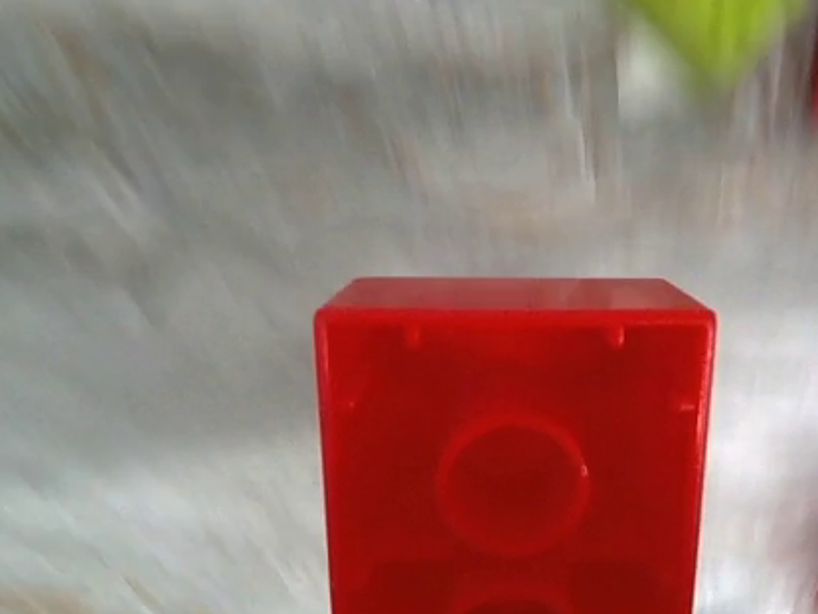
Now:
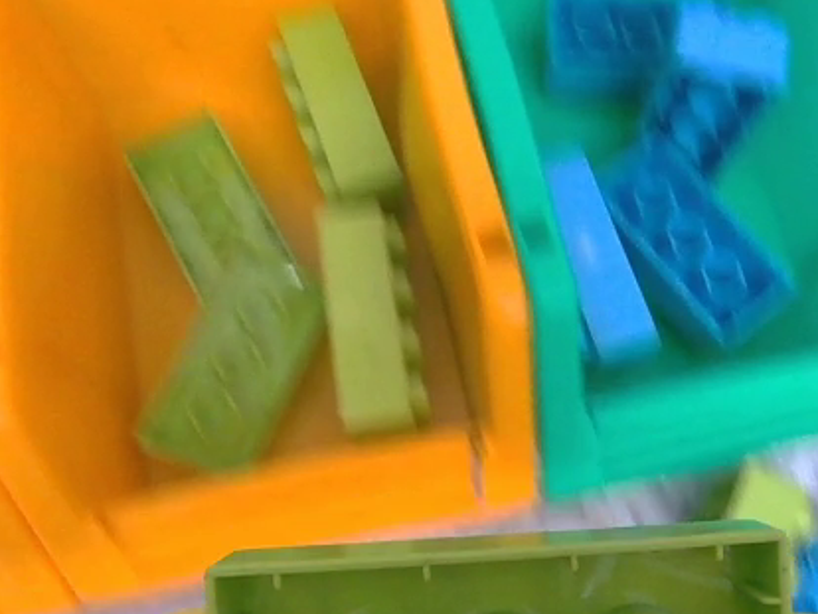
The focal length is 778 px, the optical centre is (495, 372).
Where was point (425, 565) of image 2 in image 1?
moved
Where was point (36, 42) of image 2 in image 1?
out of view
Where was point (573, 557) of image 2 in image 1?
moved
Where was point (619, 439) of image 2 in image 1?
out of view
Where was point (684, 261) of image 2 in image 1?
out of view
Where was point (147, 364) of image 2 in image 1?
out of view
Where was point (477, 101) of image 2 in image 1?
out of view
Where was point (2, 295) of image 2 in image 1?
out of view
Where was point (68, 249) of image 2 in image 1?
out of view
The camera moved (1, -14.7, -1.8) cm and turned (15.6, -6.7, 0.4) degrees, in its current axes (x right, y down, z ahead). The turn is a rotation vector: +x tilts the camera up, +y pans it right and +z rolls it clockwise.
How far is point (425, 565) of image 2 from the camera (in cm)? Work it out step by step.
In image 1: it moved, so can't triangulate
Estimated depth ≈ 8.2 cm
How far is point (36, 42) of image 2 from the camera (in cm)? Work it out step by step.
In image 1: out of view, so can't triangulate
Estimated depth ≈ 21.2 cm
